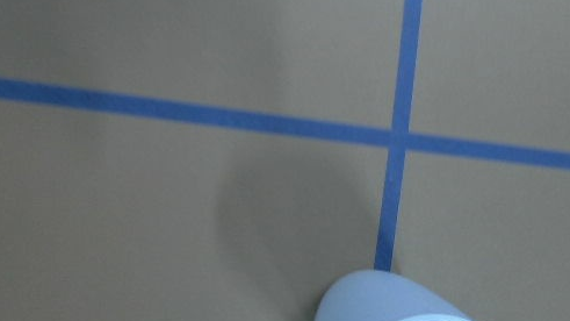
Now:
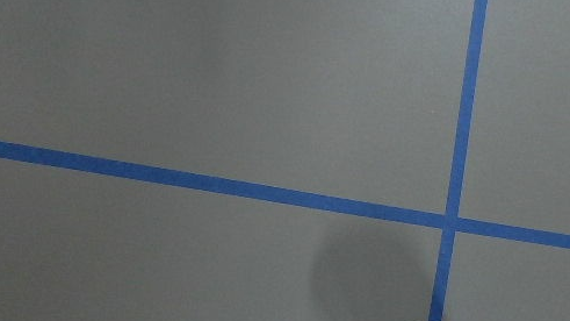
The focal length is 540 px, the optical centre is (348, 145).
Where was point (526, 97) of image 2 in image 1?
out of view
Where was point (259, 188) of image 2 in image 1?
[137, 102]
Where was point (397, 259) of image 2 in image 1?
[330, 189]
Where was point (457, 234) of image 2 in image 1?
[409, 154]
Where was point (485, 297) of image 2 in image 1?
[447, 232]
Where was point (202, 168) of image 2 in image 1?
[55, 76]
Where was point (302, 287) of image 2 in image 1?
[204, 229]
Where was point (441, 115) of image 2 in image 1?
out of view
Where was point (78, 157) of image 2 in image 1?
out of view
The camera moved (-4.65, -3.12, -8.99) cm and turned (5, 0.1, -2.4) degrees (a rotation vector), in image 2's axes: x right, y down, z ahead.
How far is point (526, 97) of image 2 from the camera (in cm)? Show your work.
In image 1: out of view, so can't triangulate
Estimated depth: about 40.4 cm
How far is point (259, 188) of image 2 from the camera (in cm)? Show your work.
In image 1: (137, 102)
Lens distortion: small
Corrected for the turn = (137, 102) rotated by (-5, -0.1, 2.4) degrees = (138, 140)
Parallax in x = 138 - 259 = -121 px
Pixels from centre = 138 - 348 = -210 px
Depth = (focal length * move right - pixels from centre * move ahead) / parallax = (540 * (-4.65) - (-210) * (-8.99)) / (-121) = (-2511 - 1887.9) / (-121) = -4398.9 / (-121) = 36.4 cm
